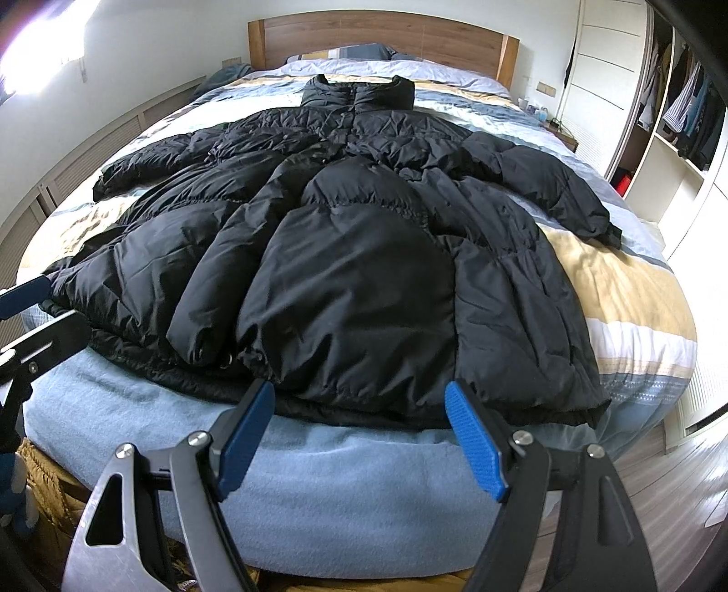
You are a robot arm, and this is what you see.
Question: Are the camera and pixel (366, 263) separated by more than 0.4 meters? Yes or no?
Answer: No.

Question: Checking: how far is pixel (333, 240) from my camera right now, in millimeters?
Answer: ~193 millimeters.

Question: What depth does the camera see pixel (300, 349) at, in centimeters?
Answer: ~15.6 centimeters.

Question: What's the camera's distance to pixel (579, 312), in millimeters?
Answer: ~194 millimeters.

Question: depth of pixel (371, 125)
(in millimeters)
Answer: ~461 millimeters.

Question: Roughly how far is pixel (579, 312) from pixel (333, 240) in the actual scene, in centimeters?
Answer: ~22.6 centimeters.

